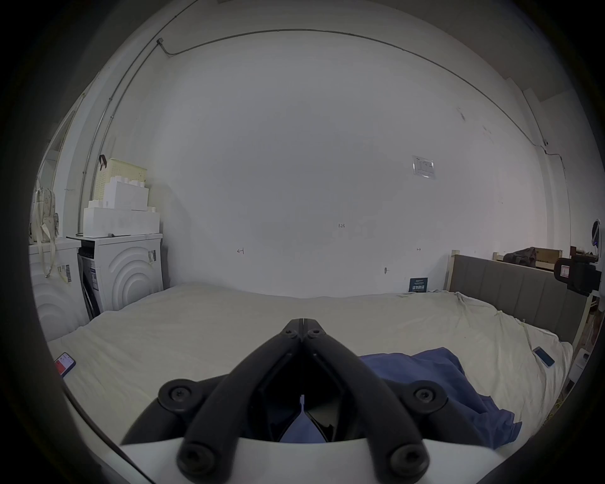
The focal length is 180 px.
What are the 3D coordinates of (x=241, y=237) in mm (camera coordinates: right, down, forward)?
(-397, -32, 1110)

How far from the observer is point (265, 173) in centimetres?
108.6

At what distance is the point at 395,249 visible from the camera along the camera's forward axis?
1.125 metres

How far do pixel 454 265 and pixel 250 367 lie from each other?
1.517m

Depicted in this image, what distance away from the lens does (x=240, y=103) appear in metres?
1.041

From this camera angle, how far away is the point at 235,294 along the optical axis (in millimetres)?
1014

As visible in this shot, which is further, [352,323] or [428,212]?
[428,212]

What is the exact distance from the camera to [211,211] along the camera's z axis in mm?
1099

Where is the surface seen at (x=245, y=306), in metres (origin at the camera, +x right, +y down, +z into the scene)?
(-0.300, 0.330, 0.861)

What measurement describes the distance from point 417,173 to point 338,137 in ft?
2.100

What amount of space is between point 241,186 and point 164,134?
0.987 m

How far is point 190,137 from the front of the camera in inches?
41.63

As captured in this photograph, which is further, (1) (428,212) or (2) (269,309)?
(1) (428,212)

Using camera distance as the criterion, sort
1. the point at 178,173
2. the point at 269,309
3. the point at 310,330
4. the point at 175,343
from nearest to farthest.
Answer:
the point at 310,330
the point at 175,343
the point at 269,309
the point at 178,173

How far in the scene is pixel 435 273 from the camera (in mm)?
1140

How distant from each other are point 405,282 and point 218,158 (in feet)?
5.246

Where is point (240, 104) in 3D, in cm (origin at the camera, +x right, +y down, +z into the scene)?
(-47.6, -105.4, 104.2)

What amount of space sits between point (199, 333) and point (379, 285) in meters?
1.088

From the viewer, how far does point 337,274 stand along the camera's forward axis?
1.127 metres

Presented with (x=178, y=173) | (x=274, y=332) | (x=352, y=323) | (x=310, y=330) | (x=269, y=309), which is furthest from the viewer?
(x=178, y=173)

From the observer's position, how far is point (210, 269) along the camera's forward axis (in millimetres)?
1121

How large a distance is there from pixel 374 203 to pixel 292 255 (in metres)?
0.639

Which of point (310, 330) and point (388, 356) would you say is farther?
point (388, 356)
